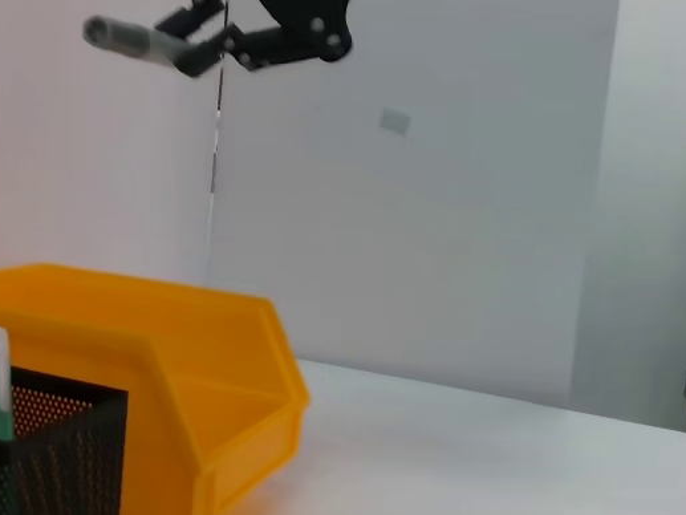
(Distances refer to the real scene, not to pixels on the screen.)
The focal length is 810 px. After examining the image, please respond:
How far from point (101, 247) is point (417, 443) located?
323 mm

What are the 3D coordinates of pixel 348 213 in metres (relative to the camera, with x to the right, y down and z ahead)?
(0.005, -0.046, 0.837)

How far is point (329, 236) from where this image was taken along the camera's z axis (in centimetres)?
84.5

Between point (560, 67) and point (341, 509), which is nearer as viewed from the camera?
point (341, 509)

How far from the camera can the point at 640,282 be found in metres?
2.22

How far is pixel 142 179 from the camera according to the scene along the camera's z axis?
0.76 m

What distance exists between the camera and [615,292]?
2244 mm

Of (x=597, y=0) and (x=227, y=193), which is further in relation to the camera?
(x=227, y=193)

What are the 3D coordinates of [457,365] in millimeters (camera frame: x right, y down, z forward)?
(115, 109, 814)

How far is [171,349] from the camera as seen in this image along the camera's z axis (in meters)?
0.54

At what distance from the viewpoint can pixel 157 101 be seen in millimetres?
763

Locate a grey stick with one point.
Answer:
[130,37]

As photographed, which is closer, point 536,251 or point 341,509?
point 341,509

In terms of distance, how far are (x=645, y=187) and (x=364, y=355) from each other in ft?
5.25

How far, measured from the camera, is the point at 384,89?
814 mm

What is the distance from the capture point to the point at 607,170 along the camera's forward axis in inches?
87.43

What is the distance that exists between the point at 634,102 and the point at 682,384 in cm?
77.6

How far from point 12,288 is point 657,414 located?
2.05 meters
